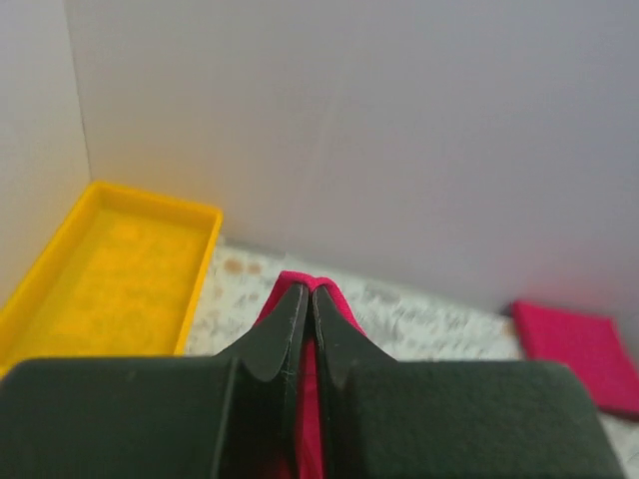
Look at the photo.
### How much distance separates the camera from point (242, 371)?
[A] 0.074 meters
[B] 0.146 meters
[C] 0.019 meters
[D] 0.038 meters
D

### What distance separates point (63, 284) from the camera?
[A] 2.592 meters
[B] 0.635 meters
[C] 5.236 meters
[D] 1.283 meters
B

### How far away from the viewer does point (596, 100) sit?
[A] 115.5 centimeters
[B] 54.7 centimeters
B

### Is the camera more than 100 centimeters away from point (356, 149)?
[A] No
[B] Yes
A

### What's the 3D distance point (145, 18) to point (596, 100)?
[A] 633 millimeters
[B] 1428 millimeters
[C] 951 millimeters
A

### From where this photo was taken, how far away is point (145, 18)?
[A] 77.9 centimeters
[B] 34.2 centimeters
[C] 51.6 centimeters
C

